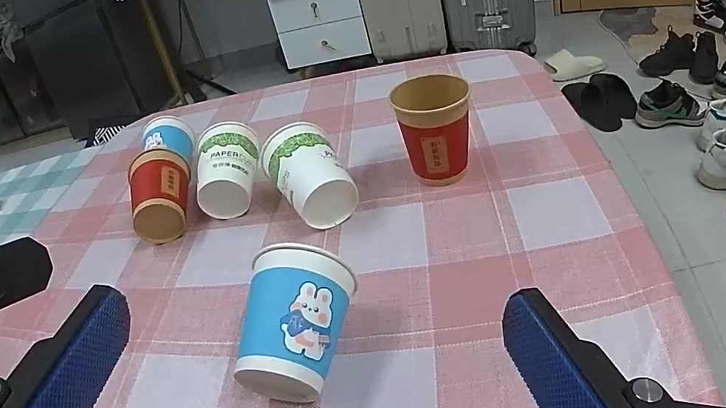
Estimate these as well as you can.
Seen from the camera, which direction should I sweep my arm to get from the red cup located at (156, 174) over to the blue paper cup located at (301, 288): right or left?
Right

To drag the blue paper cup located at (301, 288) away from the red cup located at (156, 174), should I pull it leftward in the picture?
No

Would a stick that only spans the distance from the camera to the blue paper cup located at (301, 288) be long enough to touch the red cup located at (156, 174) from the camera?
No

